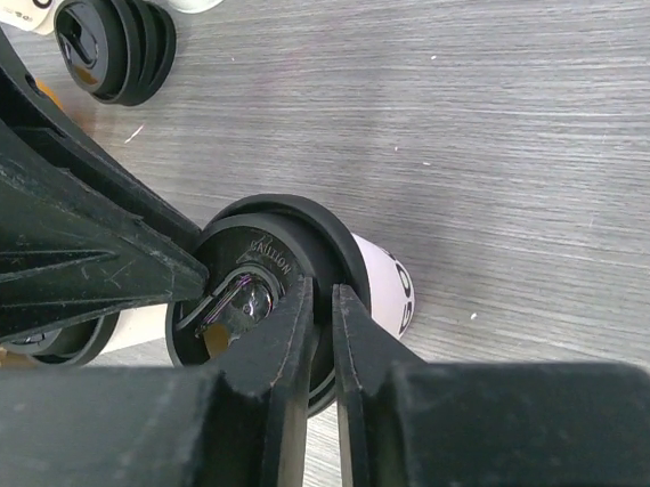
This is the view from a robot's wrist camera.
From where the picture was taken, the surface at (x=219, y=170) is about 33.3 centimetres away.
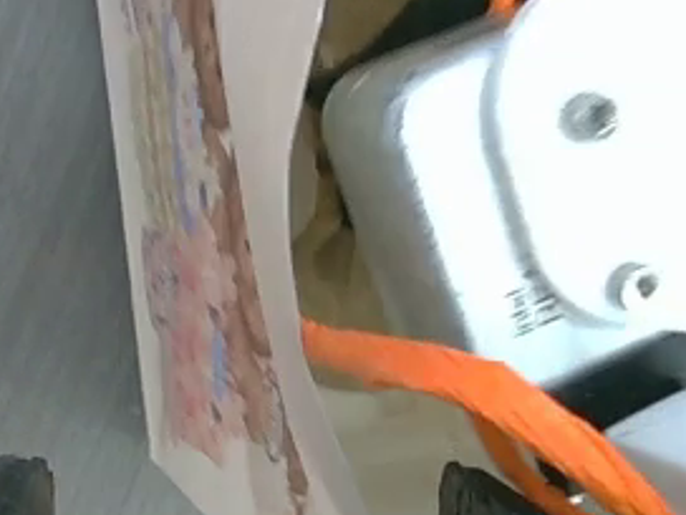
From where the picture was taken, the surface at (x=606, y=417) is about 12.3 centimetres away.
